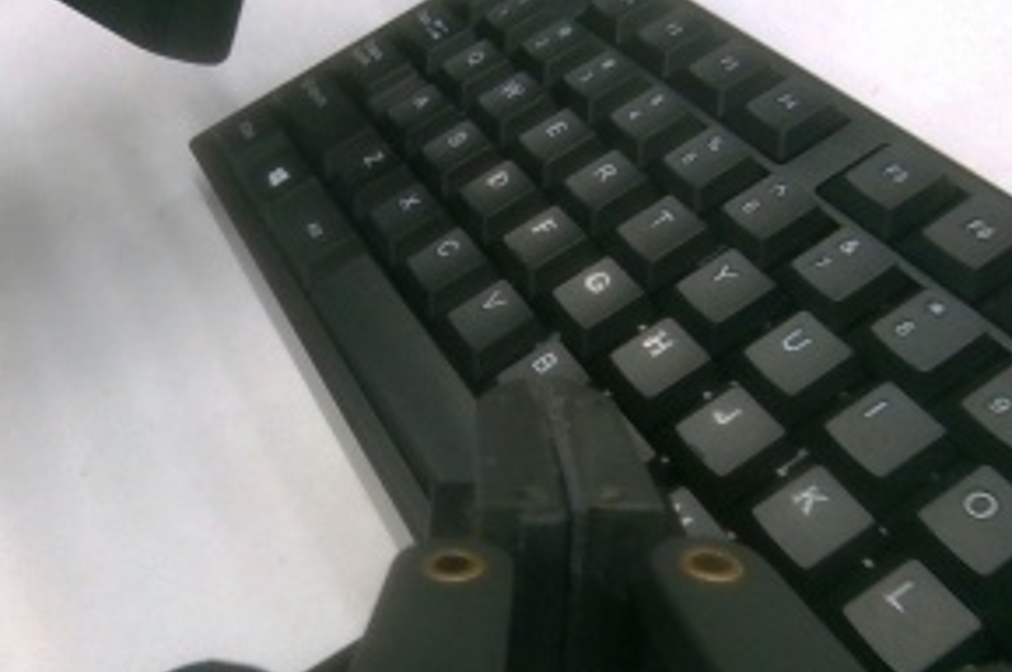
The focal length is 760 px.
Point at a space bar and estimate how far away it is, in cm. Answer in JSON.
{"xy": [414, 386], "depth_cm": 15.0}
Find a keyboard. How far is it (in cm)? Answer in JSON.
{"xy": [558, 187], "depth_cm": 16.8}
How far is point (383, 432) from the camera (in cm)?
15.0
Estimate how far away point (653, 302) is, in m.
0.150
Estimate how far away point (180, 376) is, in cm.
18.7
